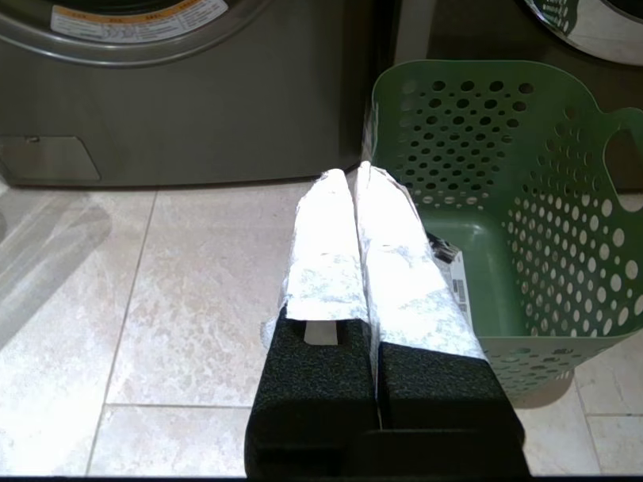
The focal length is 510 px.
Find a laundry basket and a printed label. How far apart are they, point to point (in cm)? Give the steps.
Laundry basket: at (492, 130), depth ≈ 74.7 cm
Printed label: at (129, 29), depth ≈ 70.9 cm
Gap across the image ≈ 53.3 cm
Depth gap = 74.7 − 70.9 = 3.8 cm
Total distance = √(gap across the image² + depth gap²) = √(53.3² + 3.8²) = 53.4 cm
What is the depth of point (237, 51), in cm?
71.3
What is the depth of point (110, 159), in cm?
88.1
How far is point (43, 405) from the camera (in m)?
0.72
